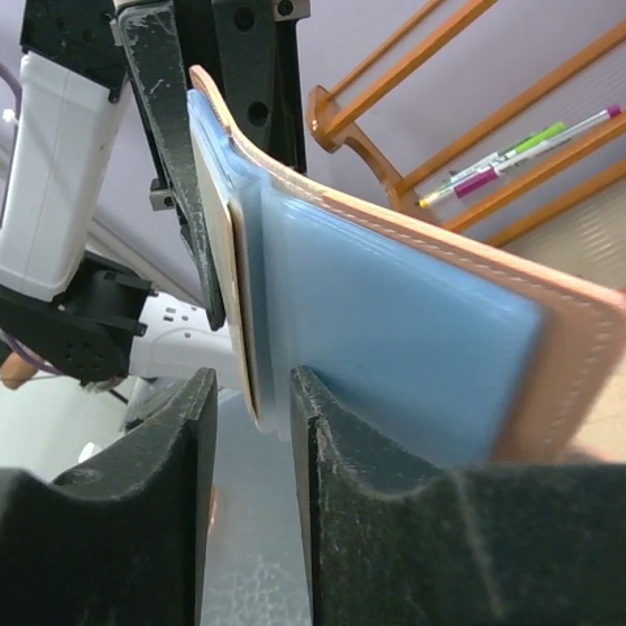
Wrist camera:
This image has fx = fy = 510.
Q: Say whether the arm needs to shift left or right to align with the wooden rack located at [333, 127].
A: Right.
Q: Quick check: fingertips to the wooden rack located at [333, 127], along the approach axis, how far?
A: It's 0.348 metres.
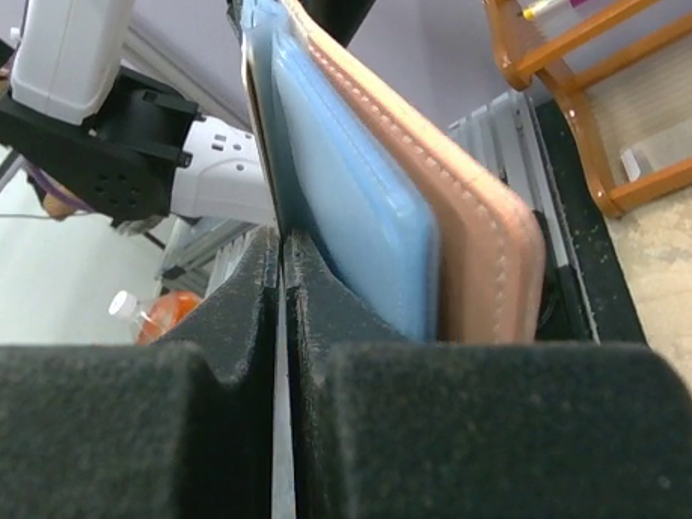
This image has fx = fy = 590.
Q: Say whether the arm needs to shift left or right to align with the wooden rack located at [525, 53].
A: Right.
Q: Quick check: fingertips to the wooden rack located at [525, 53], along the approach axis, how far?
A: It's 0.289 metres.
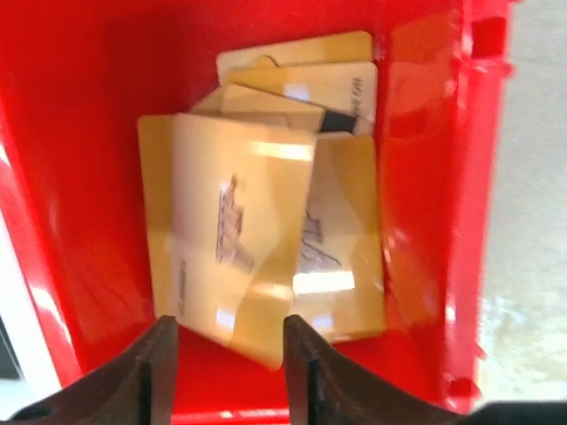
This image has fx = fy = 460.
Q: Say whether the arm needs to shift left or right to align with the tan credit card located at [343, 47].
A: Right.
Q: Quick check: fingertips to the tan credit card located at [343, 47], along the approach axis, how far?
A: It's 0.078 metres.
